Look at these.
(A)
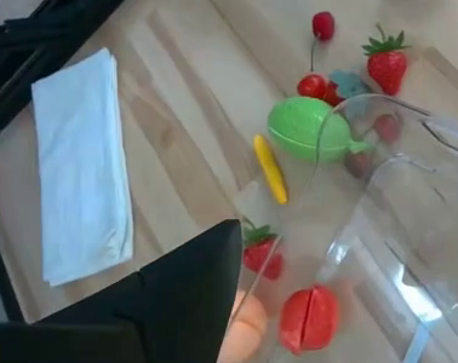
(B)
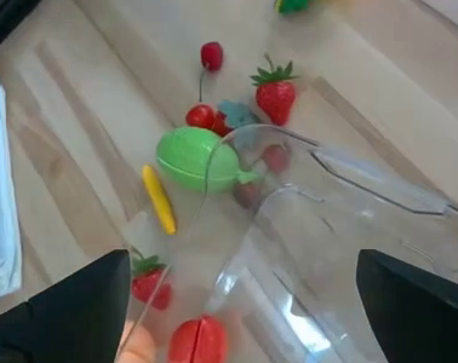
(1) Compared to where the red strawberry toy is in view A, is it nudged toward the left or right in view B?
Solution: left
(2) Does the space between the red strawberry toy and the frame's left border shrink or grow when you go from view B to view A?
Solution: grow
